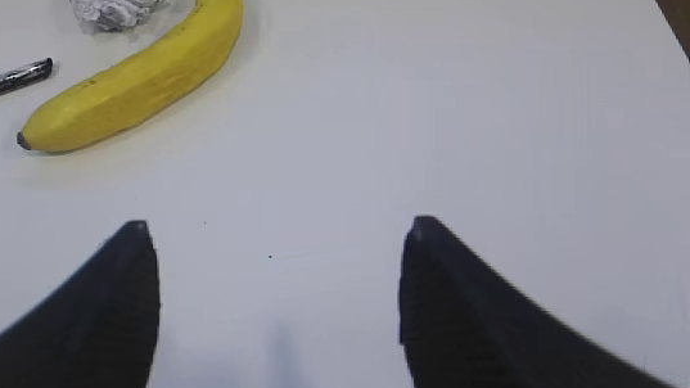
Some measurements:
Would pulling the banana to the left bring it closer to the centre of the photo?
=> no
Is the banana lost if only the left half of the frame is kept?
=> no
